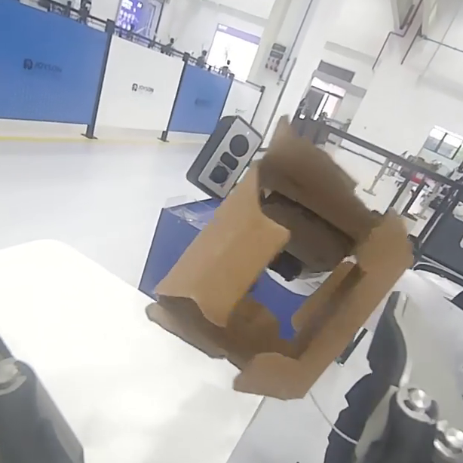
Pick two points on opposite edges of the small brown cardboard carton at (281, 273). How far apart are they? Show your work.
Actual size ≈ 8.9 cm
Endpoints: (217, 357), (353, 182)
Apparent size = √((353 − 217)² + (357 − 182)²) = 222 px
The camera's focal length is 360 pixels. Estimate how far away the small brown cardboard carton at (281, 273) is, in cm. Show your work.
Depth = focal length × actual size / apparent size = 360 × 8.9 / 222 = 14.4 cm
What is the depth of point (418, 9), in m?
6.343
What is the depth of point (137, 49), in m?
3.946
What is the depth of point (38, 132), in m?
3.680
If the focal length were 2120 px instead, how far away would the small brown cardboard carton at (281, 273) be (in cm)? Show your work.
Depth = focal length × actual size / apparent size = 2120 × 8.9 / 222 = 85.0 cm
